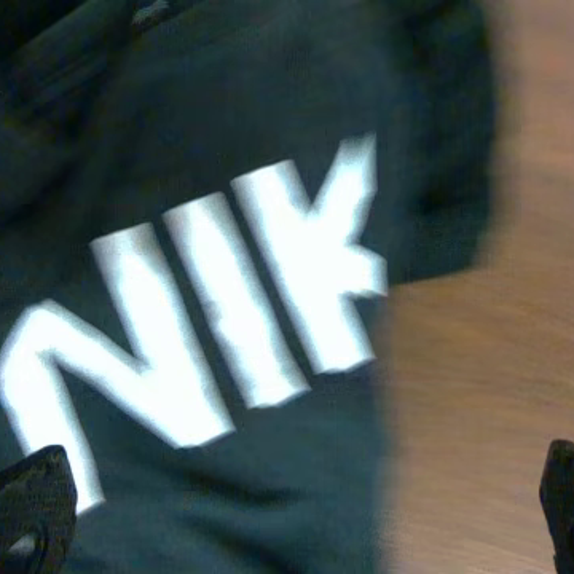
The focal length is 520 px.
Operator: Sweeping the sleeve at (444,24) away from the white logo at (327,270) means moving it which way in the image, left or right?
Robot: right
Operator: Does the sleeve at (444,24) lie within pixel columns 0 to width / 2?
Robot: no
